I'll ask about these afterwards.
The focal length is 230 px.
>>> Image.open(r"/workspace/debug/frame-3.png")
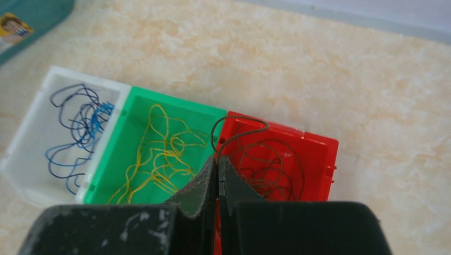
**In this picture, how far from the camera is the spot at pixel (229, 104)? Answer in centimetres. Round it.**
approximately 34 centimeters

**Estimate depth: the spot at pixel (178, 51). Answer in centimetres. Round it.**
approximately 37 centimeters

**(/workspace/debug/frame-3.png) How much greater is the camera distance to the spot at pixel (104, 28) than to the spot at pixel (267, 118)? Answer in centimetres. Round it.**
approximately 7 centimeters

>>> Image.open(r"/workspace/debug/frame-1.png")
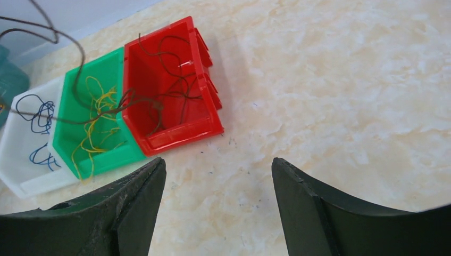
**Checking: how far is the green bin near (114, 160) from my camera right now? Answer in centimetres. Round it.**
approximately 33 centimeters

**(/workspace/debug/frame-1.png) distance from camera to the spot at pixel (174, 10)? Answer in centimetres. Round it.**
approximately 50 centimeters

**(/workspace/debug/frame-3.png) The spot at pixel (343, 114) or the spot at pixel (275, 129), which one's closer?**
the spot at pixel (275, 129)

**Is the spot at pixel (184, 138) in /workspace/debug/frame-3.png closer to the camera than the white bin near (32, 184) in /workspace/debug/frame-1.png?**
yes

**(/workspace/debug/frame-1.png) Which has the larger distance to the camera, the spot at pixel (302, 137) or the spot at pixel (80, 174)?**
the spot at pixel (80, 174)

